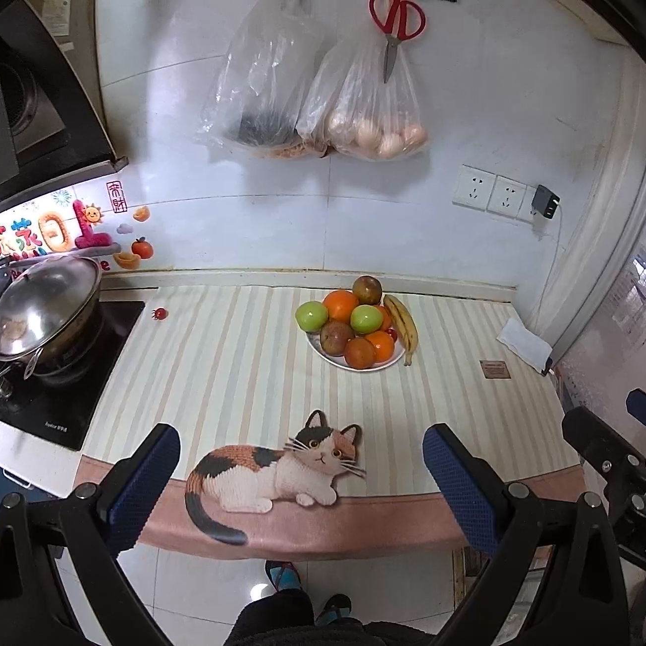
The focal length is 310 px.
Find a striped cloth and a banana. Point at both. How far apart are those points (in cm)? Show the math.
Striped cloth: at (229, 371), depth ≈ 56.3 cm
Banana: at (406, 328), depth ≈ 52.4 cm
Difference in the image plane ≈ 33.3 cm
Depth difference = 56.3 - 52.4 = 3.9 cm
Total distance = √(difference in the image plane² + depth difference²) = √(33.3² + 3.9²) = 33.5 cm
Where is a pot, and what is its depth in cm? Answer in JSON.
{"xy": [42, 315], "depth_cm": 42.1}
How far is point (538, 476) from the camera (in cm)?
39.4
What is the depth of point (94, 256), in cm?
67.0
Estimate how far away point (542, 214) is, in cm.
46.7
